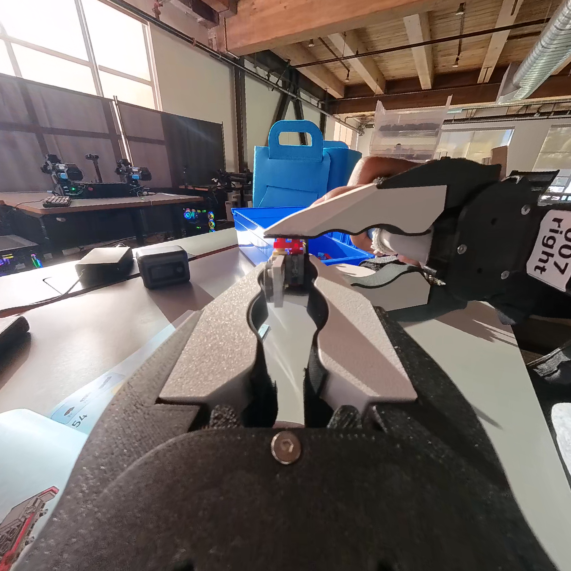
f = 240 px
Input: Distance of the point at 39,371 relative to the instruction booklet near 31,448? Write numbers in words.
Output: Thirteen centimetres
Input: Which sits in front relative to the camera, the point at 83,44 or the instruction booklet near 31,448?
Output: The instruction booklet near 31,448
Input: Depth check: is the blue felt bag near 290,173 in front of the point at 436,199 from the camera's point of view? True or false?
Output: False
